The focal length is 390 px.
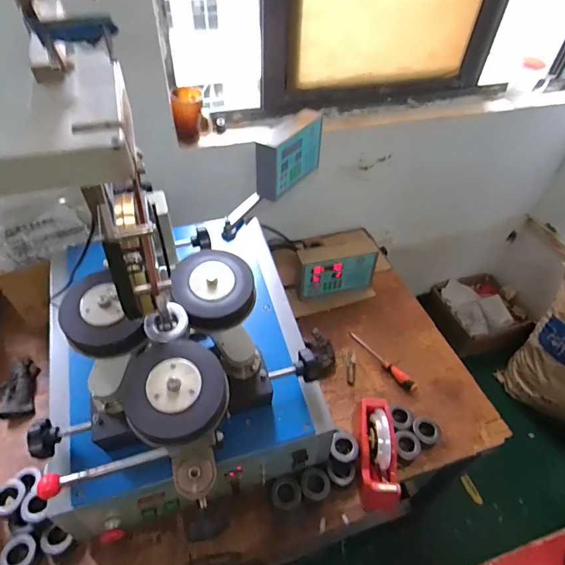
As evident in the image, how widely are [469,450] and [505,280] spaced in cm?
110.7

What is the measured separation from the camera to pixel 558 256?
1.537 m

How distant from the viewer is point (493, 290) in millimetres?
1801

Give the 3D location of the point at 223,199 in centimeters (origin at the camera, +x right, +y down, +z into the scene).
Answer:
(-16.3, -23.1, 108.6)

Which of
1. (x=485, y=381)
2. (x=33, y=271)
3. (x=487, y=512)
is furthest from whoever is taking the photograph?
(x=485, y=381)

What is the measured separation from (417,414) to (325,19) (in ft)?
3.261

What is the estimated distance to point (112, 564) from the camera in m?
0.728

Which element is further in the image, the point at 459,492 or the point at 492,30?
the point at 459,492

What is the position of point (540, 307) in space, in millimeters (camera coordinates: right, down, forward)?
(1042, 99, 1609)

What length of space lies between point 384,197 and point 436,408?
70.5cm

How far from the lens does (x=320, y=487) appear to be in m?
0.788

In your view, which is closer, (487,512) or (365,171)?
(365,171)

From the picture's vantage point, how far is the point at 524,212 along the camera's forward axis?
1634 millimetres

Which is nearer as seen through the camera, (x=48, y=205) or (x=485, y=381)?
(x=48, y=205)

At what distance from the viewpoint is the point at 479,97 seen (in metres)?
1.223

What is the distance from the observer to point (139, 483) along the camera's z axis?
65.9 cm

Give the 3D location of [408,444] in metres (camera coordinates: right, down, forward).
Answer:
(0.279, 0.361, 0.883)

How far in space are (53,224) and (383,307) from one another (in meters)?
0.897

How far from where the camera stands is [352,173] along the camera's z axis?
1225mm

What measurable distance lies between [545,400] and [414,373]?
83.9cm

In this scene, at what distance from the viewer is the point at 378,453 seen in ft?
2.606

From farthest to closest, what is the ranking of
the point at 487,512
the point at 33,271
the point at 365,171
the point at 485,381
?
the point at 485,381 > the point at 487,512 > the point at 365,171 > the point at 33,271

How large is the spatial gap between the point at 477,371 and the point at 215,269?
4.941 ft
